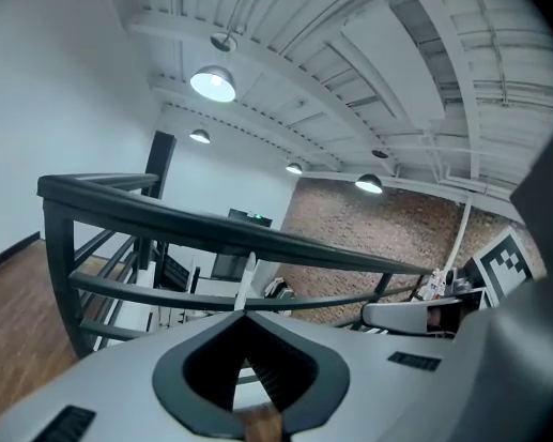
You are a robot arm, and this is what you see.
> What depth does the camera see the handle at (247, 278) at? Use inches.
14.0 in.
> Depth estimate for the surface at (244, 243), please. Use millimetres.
367 mm.
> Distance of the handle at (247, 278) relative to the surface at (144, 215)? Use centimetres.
26.0 cm.
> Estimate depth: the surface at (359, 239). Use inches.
168.4 in.
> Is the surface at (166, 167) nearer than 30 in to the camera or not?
No.
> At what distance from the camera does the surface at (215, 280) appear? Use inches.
247.1 in.
